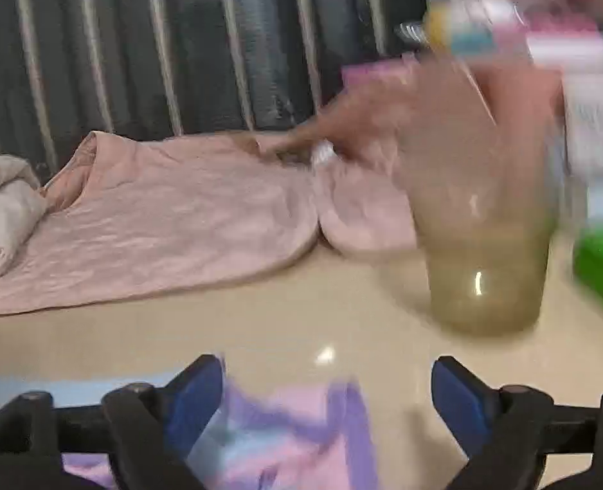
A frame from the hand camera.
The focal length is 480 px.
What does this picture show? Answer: A gripper faces a shiny beige surface with pink fabric, a pastel cloth and a see-through cup on it, while a blurred hand reaches in near the cup.
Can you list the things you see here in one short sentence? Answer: I see a translucent cup, pink fabric, a pastel cloth with a purple edge, a blurry hand, some colourful items on the right, and two dark gripper jaws with blue pads.
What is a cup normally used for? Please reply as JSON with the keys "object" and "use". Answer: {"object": "cup", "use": "holding drinks"}
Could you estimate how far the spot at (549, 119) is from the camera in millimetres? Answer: 324
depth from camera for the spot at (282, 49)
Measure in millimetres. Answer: 856
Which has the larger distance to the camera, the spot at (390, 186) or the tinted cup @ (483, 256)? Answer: spot at (390, 186)
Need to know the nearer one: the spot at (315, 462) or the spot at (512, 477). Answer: spot at (512, 477)
